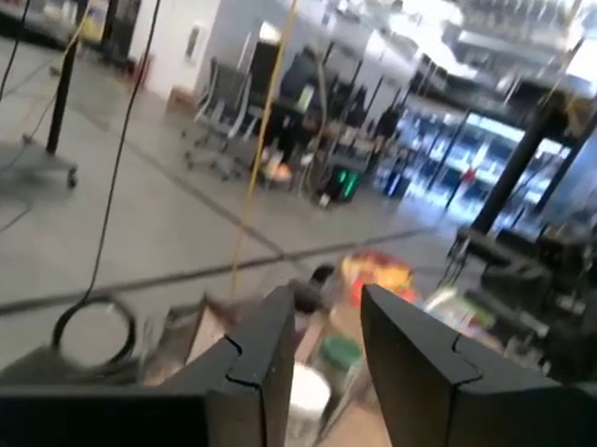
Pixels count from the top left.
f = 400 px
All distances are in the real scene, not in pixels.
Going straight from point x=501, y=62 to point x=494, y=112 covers 1.8 feet.
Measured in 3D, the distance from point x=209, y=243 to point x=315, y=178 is 8.6 feet.
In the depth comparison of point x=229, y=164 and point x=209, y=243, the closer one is point x=209, y=243.
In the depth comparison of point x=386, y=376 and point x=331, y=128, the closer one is point x=386, y=376.
